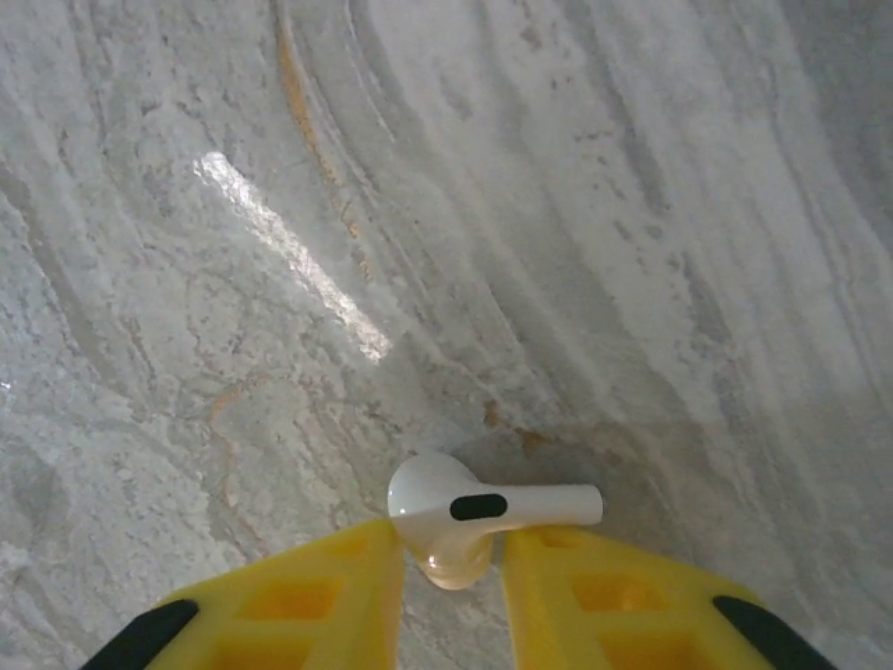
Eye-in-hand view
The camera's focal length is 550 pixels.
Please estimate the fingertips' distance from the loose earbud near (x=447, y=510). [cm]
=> 1.2
